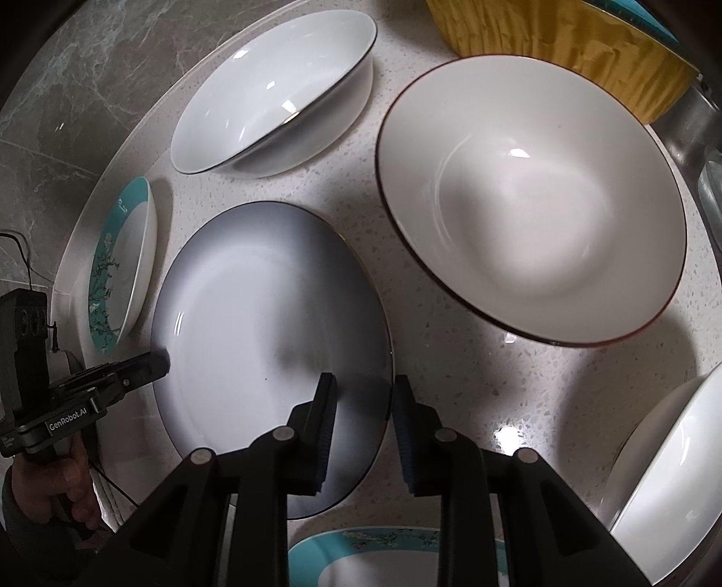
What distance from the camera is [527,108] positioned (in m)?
0.090

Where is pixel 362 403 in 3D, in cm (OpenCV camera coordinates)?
(0.0, 4.6, 13.3)

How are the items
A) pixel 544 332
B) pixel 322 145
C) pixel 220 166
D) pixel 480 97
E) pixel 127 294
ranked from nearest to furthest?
pixel 544 332, pixel 480 97, pixel 220 166, pixel 322 145, pixel 127 294

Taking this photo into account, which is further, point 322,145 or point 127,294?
point 127,294

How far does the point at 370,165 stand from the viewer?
15.0cm

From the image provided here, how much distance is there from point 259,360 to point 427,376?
0.100 meters

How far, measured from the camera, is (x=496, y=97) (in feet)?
0.293

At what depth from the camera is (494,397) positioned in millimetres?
117

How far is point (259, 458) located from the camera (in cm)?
6.7

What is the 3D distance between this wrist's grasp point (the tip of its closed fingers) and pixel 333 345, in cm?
2.9

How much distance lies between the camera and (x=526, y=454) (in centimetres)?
6.5

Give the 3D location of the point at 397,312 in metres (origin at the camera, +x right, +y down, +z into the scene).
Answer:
(0.018, 0.000, 0.137)

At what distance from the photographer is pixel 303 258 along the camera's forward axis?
0.153m

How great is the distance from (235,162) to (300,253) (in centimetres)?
6.4

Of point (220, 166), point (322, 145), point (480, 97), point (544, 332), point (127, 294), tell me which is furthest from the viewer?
point (127, 294)

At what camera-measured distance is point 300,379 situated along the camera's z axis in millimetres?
150

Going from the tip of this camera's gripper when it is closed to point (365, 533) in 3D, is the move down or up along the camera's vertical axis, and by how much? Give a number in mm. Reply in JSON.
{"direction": "down", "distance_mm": 84}

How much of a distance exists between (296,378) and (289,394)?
11 mm

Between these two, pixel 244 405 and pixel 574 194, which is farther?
pixel 244 405

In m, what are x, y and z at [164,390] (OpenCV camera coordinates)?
(-0.170, 0.067, 0.186)

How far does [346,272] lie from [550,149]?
136 millimetres

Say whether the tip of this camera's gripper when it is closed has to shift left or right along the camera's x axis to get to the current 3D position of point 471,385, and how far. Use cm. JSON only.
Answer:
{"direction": "right", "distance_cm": 5.1}

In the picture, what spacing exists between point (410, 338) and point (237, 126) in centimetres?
23.0

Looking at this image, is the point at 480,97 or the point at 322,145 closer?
the point at 480,97

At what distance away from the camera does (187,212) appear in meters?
0.209

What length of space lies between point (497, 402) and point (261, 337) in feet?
0.449

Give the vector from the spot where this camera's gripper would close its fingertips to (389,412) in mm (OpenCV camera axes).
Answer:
(12, 12, -2)
